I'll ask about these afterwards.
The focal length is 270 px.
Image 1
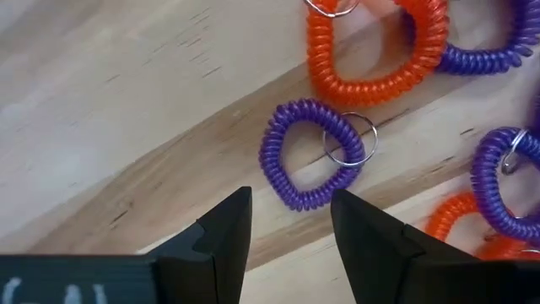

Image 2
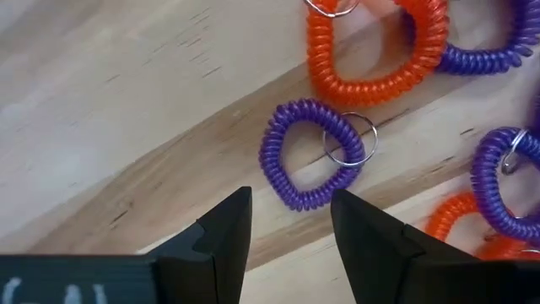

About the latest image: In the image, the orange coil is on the right.
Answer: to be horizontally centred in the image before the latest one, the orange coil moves left.
